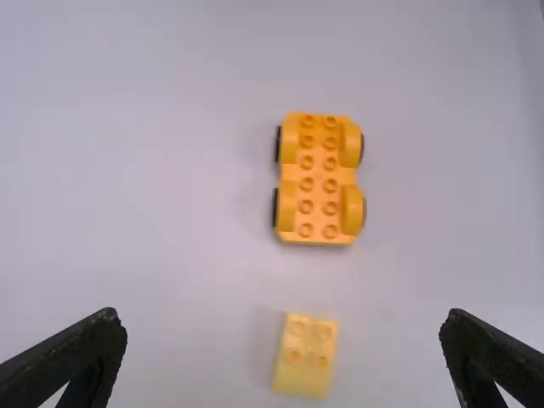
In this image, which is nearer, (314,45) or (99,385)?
(99,385)

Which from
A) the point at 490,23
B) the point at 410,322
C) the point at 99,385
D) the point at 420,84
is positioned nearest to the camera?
the point at 99,385

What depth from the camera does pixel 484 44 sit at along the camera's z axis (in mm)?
295

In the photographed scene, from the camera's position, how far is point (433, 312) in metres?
0.225

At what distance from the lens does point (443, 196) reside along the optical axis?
0.250 metres

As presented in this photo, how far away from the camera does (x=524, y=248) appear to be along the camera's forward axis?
0.798 feet

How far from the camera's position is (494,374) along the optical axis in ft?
0.239

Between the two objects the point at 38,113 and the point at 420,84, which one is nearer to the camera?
the point at 38,113

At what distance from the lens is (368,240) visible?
0.236 m

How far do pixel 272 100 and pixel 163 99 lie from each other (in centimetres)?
8.4

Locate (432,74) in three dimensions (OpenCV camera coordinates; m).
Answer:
(0.131, -0.114, 0.281)

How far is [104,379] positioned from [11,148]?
22.9 cm

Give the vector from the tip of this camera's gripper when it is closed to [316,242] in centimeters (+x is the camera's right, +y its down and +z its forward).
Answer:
(2.4, -1.2, 12.0)

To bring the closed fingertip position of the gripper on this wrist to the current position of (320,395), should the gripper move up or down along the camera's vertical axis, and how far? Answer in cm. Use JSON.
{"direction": "down", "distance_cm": 7.5}

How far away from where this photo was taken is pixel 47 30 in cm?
26.6

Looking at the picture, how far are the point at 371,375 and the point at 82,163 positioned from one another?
0.808 ft

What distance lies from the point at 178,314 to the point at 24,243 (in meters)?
0.114

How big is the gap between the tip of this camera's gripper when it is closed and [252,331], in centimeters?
12.9

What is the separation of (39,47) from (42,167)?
0.104 meters

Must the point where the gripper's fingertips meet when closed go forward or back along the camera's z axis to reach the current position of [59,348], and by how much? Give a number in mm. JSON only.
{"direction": "back", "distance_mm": 26}

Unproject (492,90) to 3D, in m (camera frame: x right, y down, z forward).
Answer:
(0.183, -0.100, 0.281)

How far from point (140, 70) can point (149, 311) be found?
0.184m

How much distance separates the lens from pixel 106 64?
261mm

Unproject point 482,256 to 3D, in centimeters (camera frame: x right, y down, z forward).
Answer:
(14.7, 3.6, 23.9)

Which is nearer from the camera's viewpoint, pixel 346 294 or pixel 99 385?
pixel 99 385

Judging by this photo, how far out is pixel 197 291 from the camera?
0.715ft

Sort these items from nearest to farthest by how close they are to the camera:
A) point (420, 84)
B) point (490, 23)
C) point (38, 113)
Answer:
point (38, 113) → point (420, 84) → point (490, 23)
